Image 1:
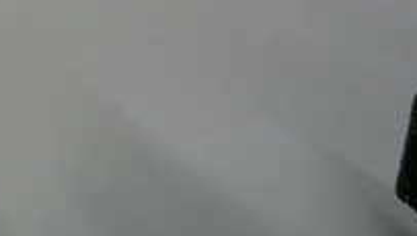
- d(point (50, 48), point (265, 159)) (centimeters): 8.4
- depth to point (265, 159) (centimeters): 12.4
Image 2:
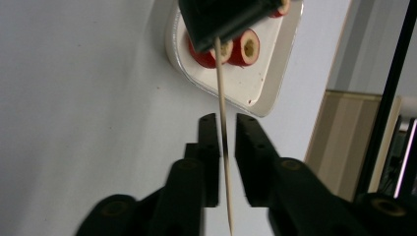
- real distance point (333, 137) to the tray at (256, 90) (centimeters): 141.6
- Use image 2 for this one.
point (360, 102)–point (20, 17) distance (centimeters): 163.8
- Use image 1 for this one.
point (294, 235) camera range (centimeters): 11.3
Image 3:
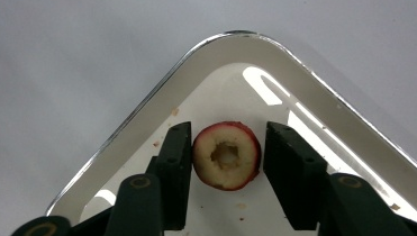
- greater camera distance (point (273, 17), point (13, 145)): point (13, 145)
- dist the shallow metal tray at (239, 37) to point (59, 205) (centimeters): 11.4
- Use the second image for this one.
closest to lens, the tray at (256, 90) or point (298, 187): point (298, 187)
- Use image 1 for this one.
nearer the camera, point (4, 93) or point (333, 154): point (333, 154)
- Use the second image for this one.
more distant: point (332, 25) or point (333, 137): point (333, 137)
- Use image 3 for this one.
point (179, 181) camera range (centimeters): 7.0
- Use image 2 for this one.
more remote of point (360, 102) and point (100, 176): point (360, 102)
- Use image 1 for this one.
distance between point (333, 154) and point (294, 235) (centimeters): 2.4
